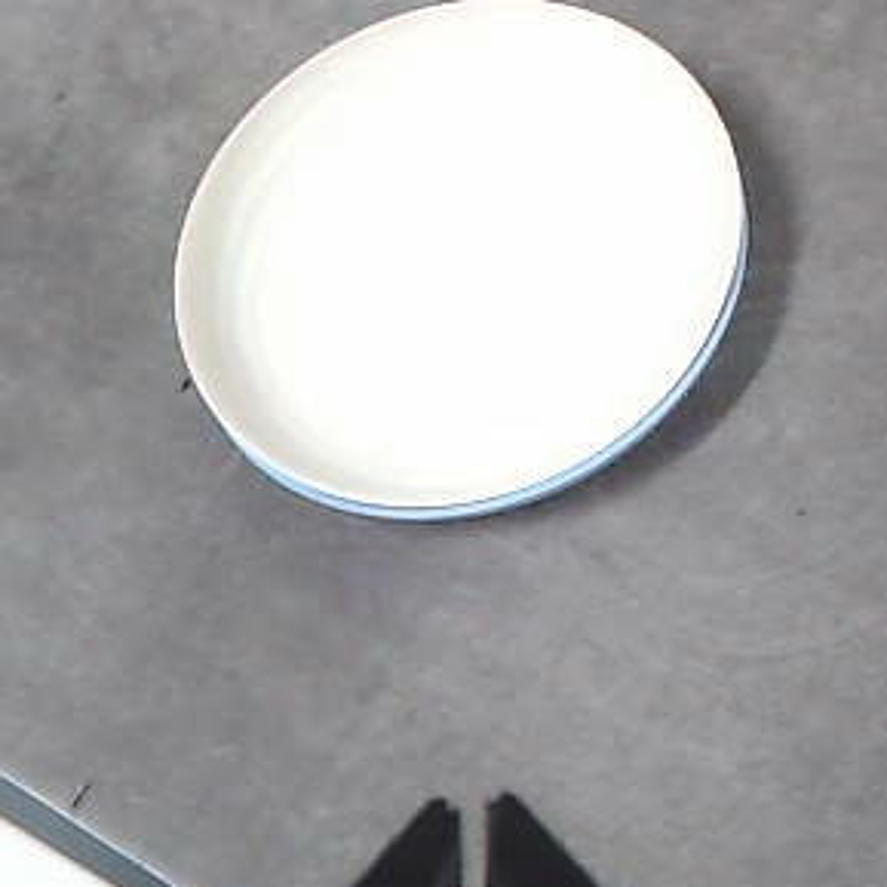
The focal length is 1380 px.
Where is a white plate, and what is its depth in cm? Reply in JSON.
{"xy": [458, 256], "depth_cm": 50.4}
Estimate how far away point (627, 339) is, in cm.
46.6
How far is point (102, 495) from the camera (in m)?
0.512
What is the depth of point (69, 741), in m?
0.469
